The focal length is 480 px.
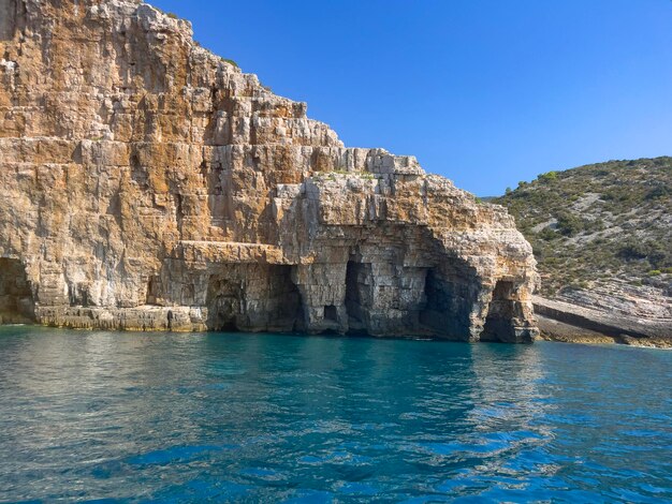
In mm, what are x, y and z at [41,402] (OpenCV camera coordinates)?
(-7741, 3962, 12648)

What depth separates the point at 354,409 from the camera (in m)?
13.6

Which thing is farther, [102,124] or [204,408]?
[102,124]

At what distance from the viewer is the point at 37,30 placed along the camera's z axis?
1293 inches

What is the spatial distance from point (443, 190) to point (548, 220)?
32.9 meters

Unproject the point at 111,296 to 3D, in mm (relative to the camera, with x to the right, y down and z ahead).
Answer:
(-14685, 2909, 31438)

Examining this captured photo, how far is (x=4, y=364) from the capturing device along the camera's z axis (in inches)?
690

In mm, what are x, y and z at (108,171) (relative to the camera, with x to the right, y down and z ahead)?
(-15135, -5403, 32094)

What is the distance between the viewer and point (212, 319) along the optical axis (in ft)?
111

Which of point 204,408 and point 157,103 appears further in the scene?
point 157,103

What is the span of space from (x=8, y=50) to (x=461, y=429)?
37.5 metres

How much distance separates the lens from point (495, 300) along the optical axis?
3356 cm

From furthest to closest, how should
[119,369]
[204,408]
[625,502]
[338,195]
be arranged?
[338,195] > [119,369] > [204,408] > [625,502]

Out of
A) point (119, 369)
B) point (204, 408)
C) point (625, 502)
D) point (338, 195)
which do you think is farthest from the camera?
point (338, 195)

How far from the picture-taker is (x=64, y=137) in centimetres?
3250

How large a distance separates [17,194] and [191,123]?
39.4 feet

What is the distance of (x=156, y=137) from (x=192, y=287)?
409 inches

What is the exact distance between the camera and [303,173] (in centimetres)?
3281

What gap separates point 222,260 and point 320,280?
6647mm

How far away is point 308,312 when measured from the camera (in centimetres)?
3319

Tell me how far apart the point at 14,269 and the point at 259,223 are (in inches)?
666

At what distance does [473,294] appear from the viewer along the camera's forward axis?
31328 millimetres
